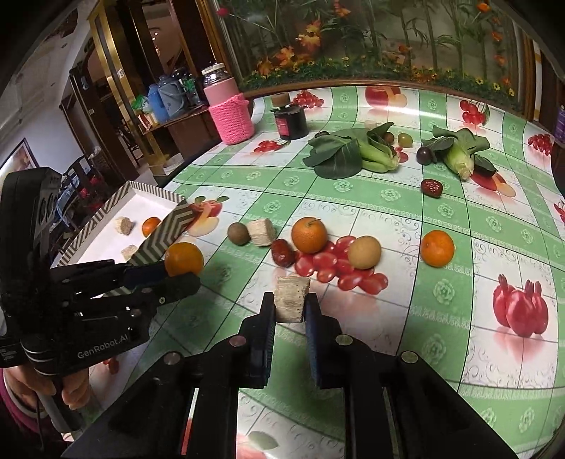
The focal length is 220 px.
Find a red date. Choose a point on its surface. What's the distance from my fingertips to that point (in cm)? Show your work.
Where the fingertips would meet: at (290, 302), depth: about 12.9 cm
Red date: at (282, 252), depth: about 18.6 cm
Forward = object depth - fingertip depth = 18.6 - 12.9 = 5.7 cm
Right of the fingertips: about -0.6 cm
Down from the fingertips: about -2.8 cm
Straight-line distance = sqrt(forward^2 + right^2 + down^2) = sqrt(5.7^2 + (-0.6)^2 + (-2.8)^2) = 6.4 cm
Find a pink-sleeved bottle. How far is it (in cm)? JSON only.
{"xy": [230, 113], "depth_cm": 37.1}
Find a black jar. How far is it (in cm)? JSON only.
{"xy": [291, 121], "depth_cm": 34.7}
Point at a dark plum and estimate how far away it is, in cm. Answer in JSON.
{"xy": [423, 155], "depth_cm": 24.1}
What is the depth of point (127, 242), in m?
0.271
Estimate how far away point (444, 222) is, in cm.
18.1
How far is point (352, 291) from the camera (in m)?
0.162
